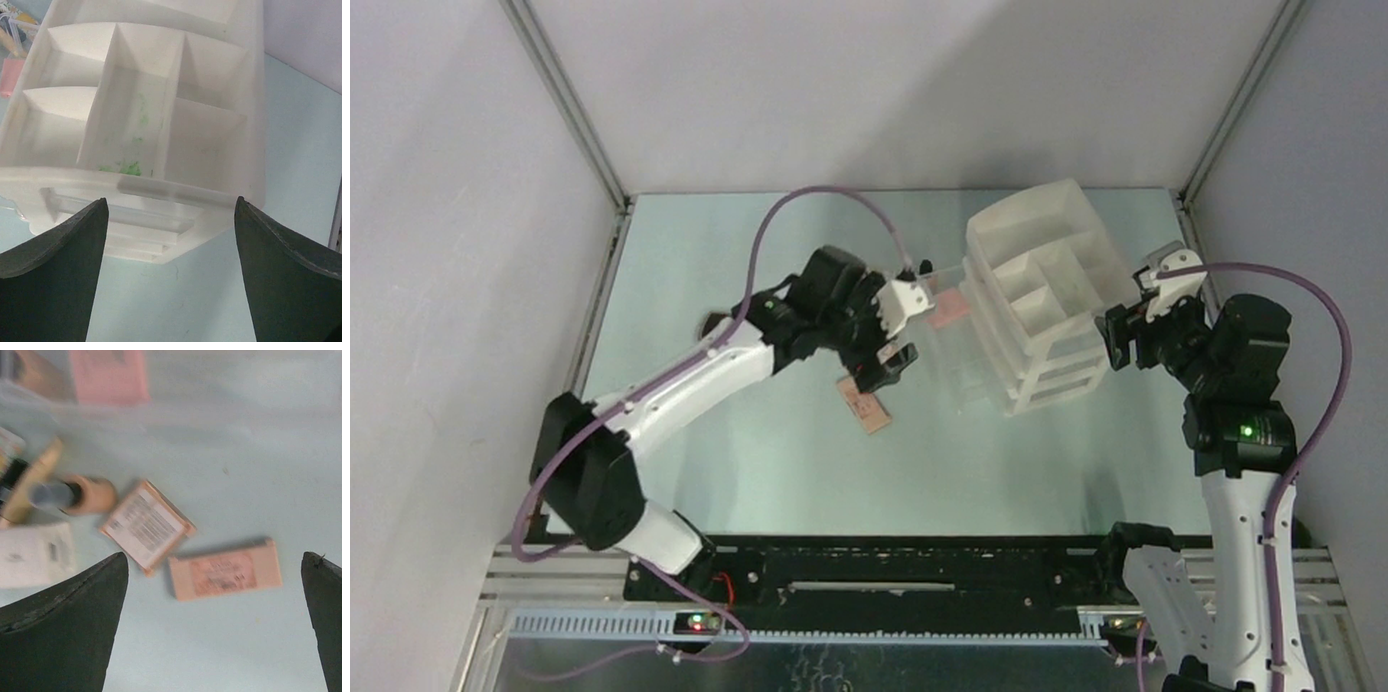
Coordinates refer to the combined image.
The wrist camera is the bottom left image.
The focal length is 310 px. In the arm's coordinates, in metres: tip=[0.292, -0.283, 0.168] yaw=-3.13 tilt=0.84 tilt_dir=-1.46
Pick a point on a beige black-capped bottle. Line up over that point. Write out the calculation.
Beige black-capped bottle: at (85, 493)
Going straight down, the gripper lands at: (233, 533)
Error right in the picture ≈ -0.124 m
Error up in the picture ≈ 0.037 m
Picture right, in the arm's axes = (cos(yaw), sin(yaw)) = (cos(-3.13), sin(-3.13)) = (-1.000, -0.012)
Picture up, in the arm's axes = (-sin(yaw), cos(yaw)) = (0.012, -1.000)
Move = error right × picture right + error up × picture up = -0.124 × (-1.000, -0.012) + 0.037 × (0.012, -1.000) = (0.124, -0.036) m
Target = tip + move = (0.292, -0.283) + (0.124, -0.036) = (0.416, -0.319) m
Length of the move = √(0.124² + (-0.036)²) = 0.129 m
Lined up before the move (within 0.02 m)? 0.129 ≥ 0.02, so no
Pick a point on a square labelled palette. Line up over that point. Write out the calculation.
Square labelled palette: at (145, 526)
Going straight down, the gripper lands at: (233, 533)
Error right in the picture ≈ -0.085 m
Error up in the picture ≈ 0.007 m
Picture right, in the arm's axes = (cos(yaw), sin(yaw)) = (cos(-3.13), sin(-3.13)) = (-1.000, -0.012)
Picture up, in the arm's axes = (-sin(yaw), cos(yaw)) = (0.012, -1.000)
Move = error right × picture right + error up × picture up = -0.085 × (-1.000, -0.012) + 0.007 × (0.012, -1.000) = (0.085, -0.006) m
Target = tip + move = (0.292, -0.283) + (0.085, -0.006) = (0.377, -0.289) m
Length of the move = √(0.085² + (-0.006)²) = 0.085 m
Lined up before the move (within 0.02 m)? 0.085 ≥ 0.02, so no
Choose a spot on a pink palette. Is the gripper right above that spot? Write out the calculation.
Pink palette: at (107, 375)
Going straight down, the gripper lands at: (233, 533)
Error right in the picture ≈ -0.084 m
Error up in the picture ≈ 0.120 m
Picture right, in the arm's axes = (cos(yaw), sin(yaw)) = (cos(-3.13), sin(-3.13)) = (-1.000, -0.012)
Picture up, in the arm's axes = (-sin(yaw), cos(yaw)) = (0.012, -1.000)
Move = error right × picture right + error up × picture up = -0.084 × (-1.000, -0.012) + 0.120 × (0.012, -1.000) = (0.085, -0.119) m
Target = tip + move = (0.292, -0.283) + (0.085, -0.119) = (0.377, -0.402) m
Length of the move = √(0.085² + (-0.119)²) = 0.146 m
Lined up (within 0.02 m)? 0.146 ≥ 0.02, so no
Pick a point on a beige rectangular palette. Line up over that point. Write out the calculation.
Beige rectangular palette: at (225, 569)
Going straight down, the gripper lands at: (233, 533)
Error right in the picture ≈ -0.006 m
Error up in the picture ≈ -0.034 m
Picture right, in the arm's axes = (cos(yaw), sin(yaw)) = (cos(-3.13), sin(-3.13)) = (-1.000, -0.012)
Picture up, in the arm's axes = (-sin(yaw), cos(yaw)) = (0.012, -1.000)
Move = error right × picture right + error up × picture up = -0.006 × (-1.000, -0.012) + (-0.034) × (0.012, -1.000) = (0.006, 0.034) m
Target = tip + move = (0.292, -0.283) + (0.006, 0.034) = (0.298, -0.249) m
Length of the move = √(0.006² + 0.034²) = 0.035 m
Lined up before the move (within 0.02 m)? 0.035 ≥ 0.02, so no
